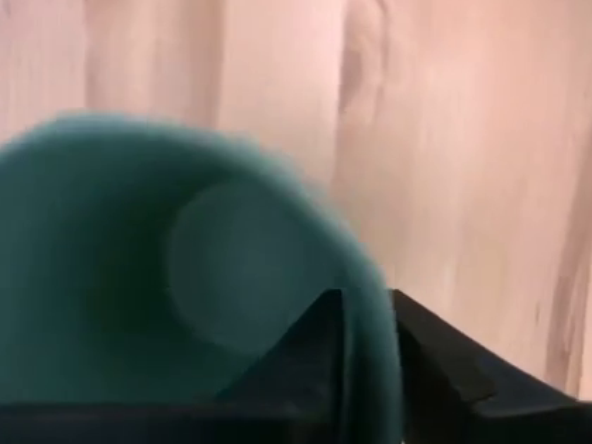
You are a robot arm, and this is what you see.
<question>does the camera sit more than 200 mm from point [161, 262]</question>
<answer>no</answer>
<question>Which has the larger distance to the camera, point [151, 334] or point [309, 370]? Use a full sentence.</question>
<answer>Looking at point [151, 334] and point [309, 370], the one further back is point [151, 334].</answer>
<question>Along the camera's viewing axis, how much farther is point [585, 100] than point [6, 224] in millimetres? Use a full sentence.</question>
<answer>From the camera, point [585, 100] is more distant than point [6, 224] by 45 mm.</answer>
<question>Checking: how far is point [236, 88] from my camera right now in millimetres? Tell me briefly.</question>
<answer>Looking through the camera, point [236, 88] is about 163 mm away.</answer>
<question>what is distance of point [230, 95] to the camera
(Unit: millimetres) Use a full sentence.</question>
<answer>Relative to the camera, point [230, 95] sits at a depth of 164 mm.</answer>
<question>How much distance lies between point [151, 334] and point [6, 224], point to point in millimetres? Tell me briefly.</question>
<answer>The straight-line distance between point [151, 334] and point [6, 224] is 63 mm.</answer>
